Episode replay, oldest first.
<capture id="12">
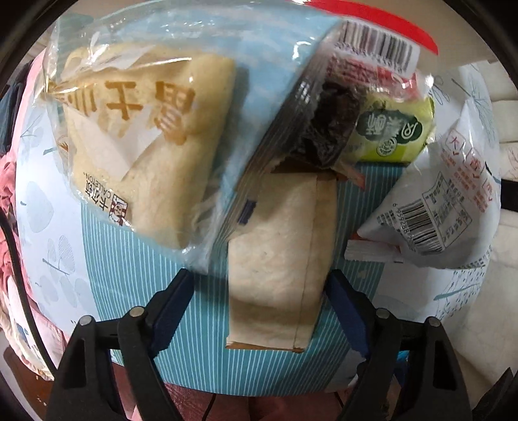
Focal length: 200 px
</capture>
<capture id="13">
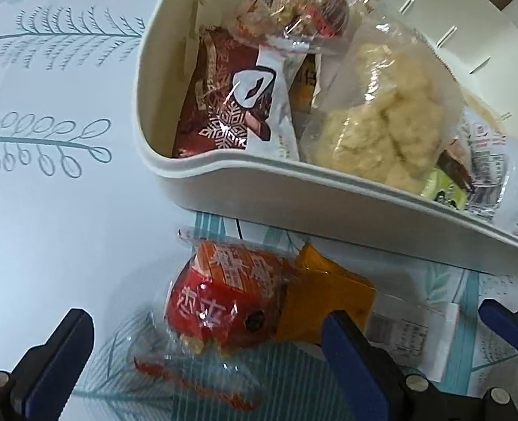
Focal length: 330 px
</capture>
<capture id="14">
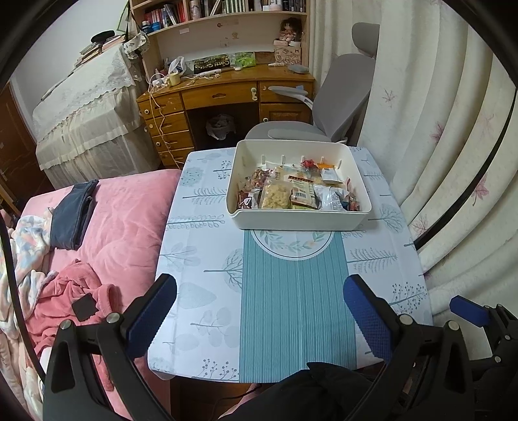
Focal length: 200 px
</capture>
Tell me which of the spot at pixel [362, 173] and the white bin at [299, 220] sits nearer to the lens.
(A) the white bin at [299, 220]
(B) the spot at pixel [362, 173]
(A) the white bin at [299, 220]

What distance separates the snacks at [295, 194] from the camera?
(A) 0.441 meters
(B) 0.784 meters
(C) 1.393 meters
(A) 0.441 meters

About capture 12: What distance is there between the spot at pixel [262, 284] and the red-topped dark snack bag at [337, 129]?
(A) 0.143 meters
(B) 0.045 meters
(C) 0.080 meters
(C) 0.080 meters

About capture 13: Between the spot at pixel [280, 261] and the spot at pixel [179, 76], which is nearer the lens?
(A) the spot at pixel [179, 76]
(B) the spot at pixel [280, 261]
(A) the spot at pixel [179, 76]

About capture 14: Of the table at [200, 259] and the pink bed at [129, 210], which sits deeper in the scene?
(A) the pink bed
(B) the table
(A) the pink bed

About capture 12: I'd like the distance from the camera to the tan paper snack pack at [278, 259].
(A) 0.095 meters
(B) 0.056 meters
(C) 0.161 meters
(A) 0.095 meters

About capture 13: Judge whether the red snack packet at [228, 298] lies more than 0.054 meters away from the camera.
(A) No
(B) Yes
(B) Yes

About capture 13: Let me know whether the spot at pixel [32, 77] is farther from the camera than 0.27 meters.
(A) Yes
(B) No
(B) No

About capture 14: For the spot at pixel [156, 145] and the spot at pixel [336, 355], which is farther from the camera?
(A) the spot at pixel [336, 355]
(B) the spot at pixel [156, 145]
(B) the spot at pixel [156, 145]

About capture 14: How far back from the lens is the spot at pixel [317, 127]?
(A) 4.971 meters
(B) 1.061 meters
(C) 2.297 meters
(B) 1.061 meters

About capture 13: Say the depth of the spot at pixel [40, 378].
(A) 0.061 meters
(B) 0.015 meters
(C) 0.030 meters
(A) 0.061 meters

